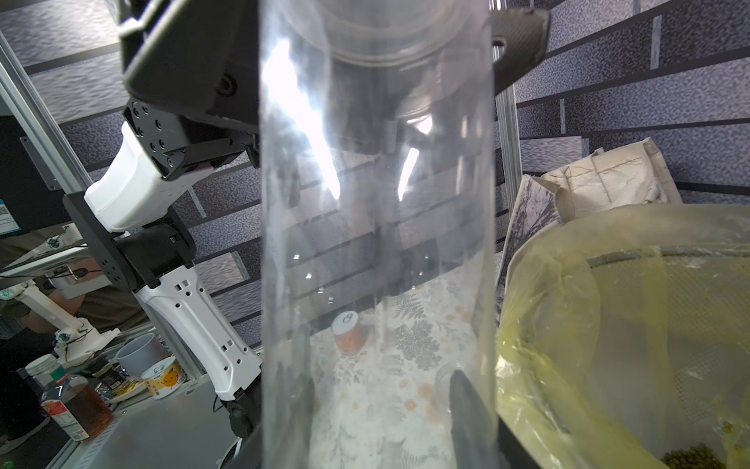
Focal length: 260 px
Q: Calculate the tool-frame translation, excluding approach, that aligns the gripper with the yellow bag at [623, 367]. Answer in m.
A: 0.238m to the right / 0.132m down
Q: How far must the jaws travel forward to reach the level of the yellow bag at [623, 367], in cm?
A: around 11.5cm
